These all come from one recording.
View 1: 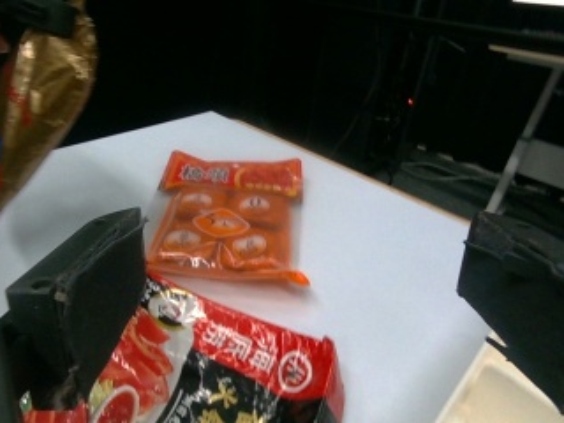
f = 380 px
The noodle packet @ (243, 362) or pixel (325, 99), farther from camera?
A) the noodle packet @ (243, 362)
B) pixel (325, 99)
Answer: B) pixel (325, 99)
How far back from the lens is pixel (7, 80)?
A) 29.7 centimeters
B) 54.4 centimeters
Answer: A) 29.7 centimeters
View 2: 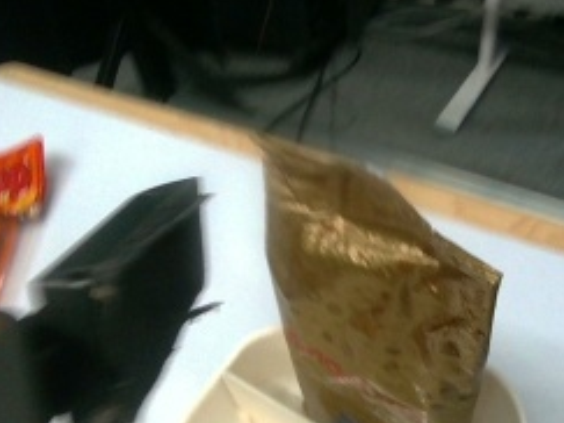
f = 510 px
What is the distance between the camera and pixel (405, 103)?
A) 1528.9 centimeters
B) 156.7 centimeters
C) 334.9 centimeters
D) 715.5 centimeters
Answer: B) 156.7 centimeters
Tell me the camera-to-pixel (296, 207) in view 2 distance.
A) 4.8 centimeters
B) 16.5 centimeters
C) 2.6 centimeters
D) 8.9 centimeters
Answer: B) 16.5 centimeters
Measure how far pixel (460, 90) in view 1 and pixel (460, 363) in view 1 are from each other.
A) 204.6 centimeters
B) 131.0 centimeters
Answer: A) 204.6 centimeters
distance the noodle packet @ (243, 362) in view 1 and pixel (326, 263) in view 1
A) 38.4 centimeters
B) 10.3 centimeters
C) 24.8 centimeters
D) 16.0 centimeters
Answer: D) 16.0 centimeters
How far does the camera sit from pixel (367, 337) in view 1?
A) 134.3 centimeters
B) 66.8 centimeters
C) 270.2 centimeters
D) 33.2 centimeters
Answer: D) 33.2 centimeters
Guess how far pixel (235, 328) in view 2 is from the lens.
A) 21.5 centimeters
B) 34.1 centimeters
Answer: B) 34.1 centimeters
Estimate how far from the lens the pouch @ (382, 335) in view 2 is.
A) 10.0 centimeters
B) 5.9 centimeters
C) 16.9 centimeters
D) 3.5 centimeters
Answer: C) 16.9 centimeters
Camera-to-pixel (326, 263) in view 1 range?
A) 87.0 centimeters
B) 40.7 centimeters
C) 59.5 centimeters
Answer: B) 40.7 centimeters
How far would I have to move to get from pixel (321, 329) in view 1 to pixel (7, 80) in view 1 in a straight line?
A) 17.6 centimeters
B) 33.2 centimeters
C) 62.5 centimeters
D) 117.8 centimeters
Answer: B) 33.2 centimeters
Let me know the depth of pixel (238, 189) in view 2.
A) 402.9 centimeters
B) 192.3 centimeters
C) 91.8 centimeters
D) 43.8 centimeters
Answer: D) 43.8 centimeters
